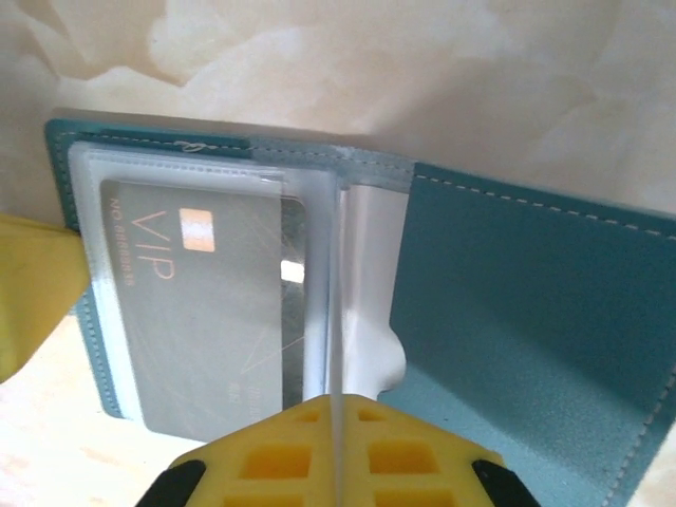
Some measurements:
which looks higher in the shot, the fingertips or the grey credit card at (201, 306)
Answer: The grey credit card at (201, 306)
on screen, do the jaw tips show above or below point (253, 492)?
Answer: Above
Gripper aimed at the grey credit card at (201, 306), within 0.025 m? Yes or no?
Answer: No
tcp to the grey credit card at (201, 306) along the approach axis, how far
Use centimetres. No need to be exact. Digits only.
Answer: 3
